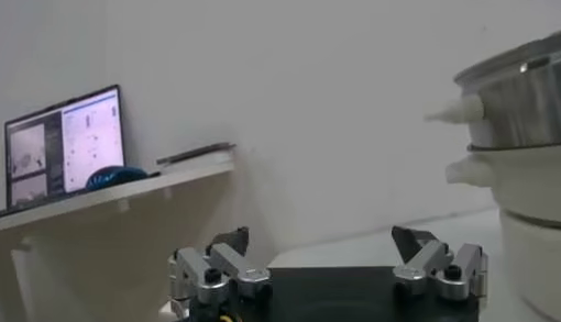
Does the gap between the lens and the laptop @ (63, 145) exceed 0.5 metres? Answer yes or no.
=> Yes
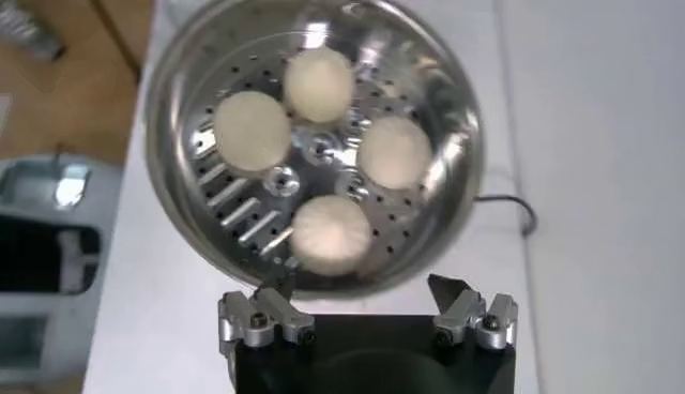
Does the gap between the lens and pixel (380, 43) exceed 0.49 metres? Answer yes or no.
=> No
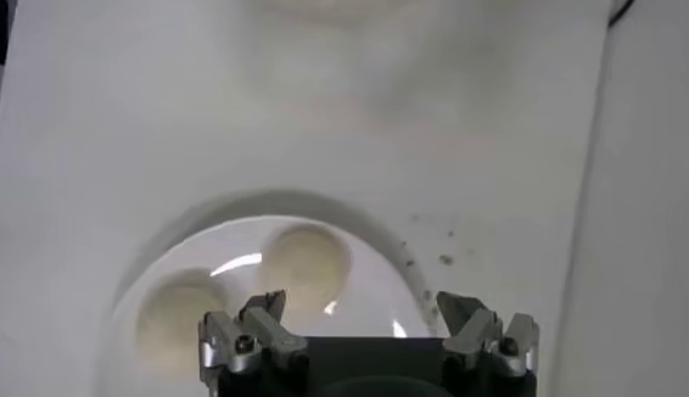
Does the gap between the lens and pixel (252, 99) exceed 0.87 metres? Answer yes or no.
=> No
